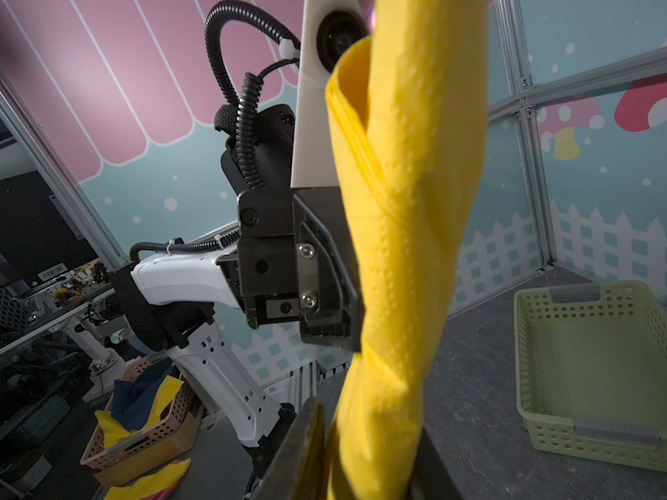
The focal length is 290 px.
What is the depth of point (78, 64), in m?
0.57
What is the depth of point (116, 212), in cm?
65.3
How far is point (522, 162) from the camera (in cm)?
77.3
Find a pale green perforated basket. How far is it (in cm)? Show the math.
Location: (616, 375)
Edge pixels: (624, 281), (628, 466)
Size in pixels = sqrt((628 - 624)**2 + (466 - 281)**2) = 185 px
True size ~ 30.3 cm
Distance = focal length * true size / size in pixels = 290 * 30.3 / 185 = 47.5 cm
